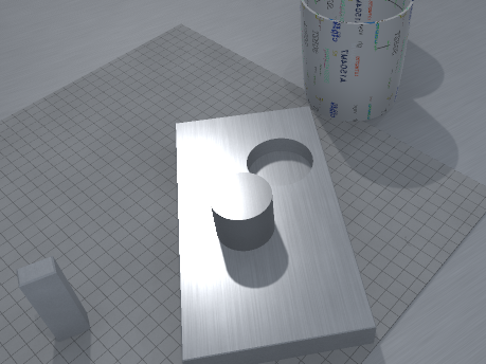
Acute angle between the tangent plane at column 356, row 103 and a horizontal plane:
87°
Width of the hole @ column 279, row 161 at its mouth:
0.04 m
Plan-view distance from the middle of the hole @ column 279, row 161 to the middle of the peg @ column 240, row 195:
0.06 m
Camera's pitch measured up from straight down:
43°
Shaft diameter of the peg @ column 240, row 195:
0.03 m
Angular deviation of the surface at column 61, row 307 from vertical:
0°
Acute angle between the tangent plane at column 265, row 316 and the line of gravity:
90°
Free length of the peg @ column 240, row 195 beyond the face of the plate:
0.03 m
